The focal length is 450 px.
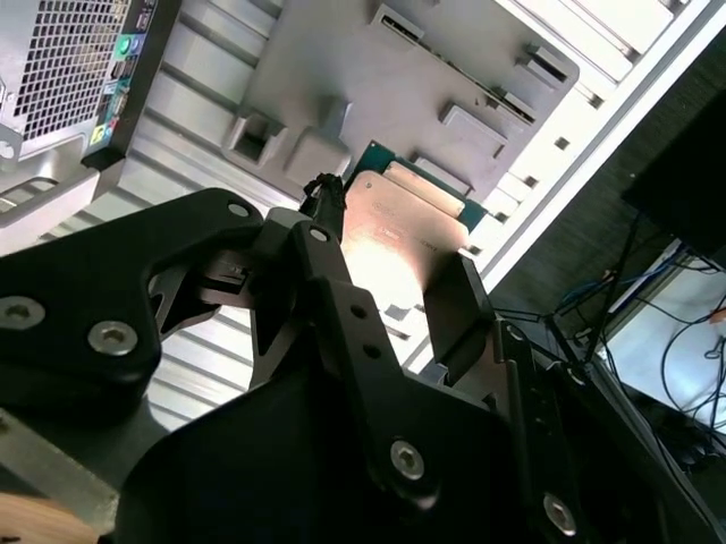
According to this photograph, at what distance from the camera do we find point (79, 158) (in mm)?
325

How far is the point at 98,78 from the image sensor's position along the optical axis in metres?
0.291

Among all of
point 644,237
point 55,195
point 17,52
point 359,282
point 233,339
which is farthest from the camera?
point 644,237

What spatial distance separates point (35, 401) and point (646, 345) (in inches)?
63.12

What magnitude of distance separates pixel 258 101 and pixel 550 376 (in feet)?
1.050

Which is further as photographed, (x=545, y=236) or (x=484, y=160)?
(x=545, y=236)

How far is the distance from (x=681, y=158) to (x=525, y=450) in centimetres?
138.1

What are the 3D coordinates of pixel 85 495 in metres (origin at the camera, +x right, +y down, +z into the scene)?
(-0.037, 0.031, 0.060)

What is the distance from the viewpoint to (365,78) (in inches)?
13.69

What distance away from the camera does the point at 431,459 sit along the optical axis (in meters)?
0.067

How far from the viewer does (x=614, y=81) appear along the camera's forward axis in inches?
13.95

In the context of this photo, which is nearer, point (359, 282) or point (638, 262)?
point (359, 282)

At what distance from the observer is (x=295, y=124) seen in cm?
36.5

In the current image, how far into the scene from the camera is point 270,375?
3.91 inches

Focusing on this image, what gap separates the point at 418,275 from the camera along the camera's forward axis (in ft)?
0.523

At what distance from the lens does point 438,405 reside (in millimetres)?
86

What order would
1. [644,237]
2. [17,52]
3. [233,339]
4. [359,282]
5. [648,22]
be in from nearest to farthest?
[359,282] → [17,52] → [648,22] → [233,339] → [644,237]

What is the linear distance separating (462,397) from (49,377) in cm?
7.2

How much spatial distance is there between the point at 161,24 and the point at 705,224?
114.9cm

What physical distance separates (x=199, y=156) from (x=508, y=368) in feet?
1.154

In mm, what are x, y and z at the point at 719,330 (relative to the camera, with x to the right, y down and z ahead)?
(1079, 187, 1338)

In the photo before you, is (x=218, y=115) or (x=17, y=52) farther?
(x=218, y=115)

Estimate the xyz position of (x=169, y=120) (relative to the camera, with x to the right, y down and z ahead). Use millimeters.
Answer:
(-159, -122, 369)
